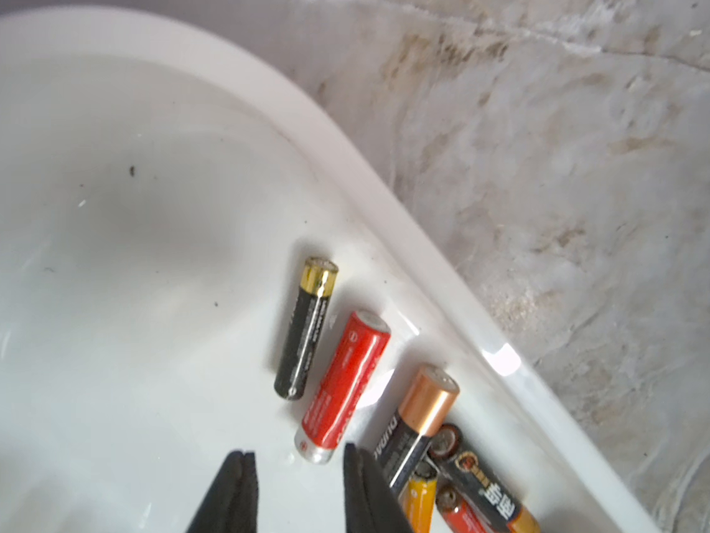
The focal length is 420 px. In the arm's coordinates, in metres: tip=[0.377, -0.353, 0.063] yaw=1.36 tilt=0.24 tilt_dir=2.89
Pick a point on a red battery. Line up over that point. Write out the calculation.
Red battery: pixel (342, 384)
Spot straight below the gripper: (301, 367)
Error right in the image ≈ 0.013 m
Error up in the image ≈ -0.004 m
Image right, in the arm's axes = (cos(yaw), sin(yaw)) = (cos(1.36), sin(1.36)) = (0.209, 0.978)
Image up, in the arm's axes = (-sin(yaw), cos(yaw)) = (-0.978, 0.209)
Move = error right * image right + error up * image up = 0.013 * (0.209, 0.978) + (-0.004) * (-0.978, 0.209) = (0.007, 0.012) m
Goal = tip + move = (0.377, -0.353) + (0.007, 0.012) = (0.384, -0.341) m
Length of the move = sqrt(0.007^2 + 0.012^2) = 0.014 m
Lined up to begin with (within 0.02 m)? 0.014 < 0.02, so yes
